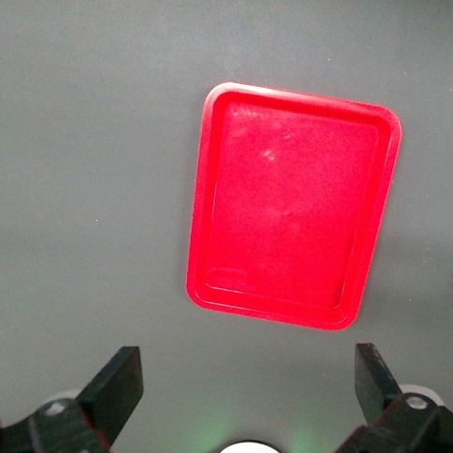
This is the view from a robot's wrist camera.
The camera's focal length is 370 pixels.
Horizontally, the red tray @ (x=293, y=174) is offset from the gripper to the right.
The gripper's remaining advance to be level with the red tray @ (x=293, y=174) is 15 in.
